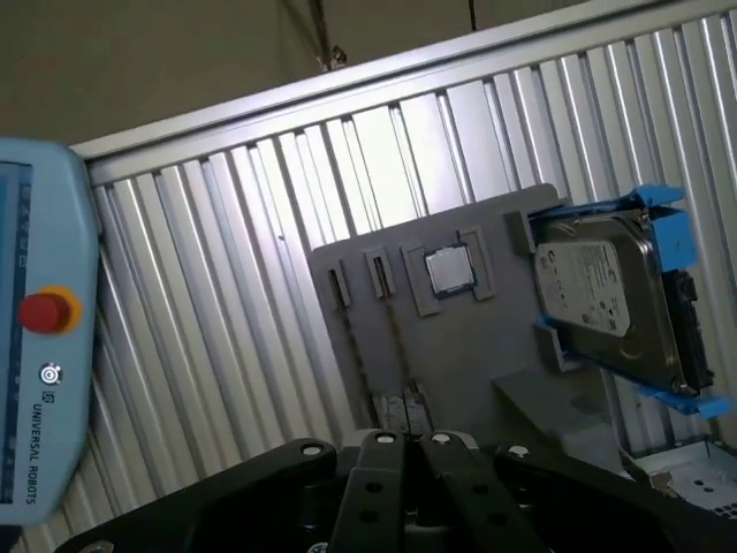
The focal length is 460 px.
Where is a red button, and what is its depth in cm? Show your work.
Location: (44, 313)
Edges: (44, 293), (44, 333)
Span in pixels = 333 - 293 = 40 px
Physical span: about 2.9 cm
Distance from the camera = focal length * physical span / span in pixels = 460 * 2.9 / 40 = 33.4 cm
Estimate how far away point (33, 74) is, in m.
1.106
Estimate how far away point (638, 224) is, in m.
0.228
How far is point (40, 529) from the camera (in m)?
0.383
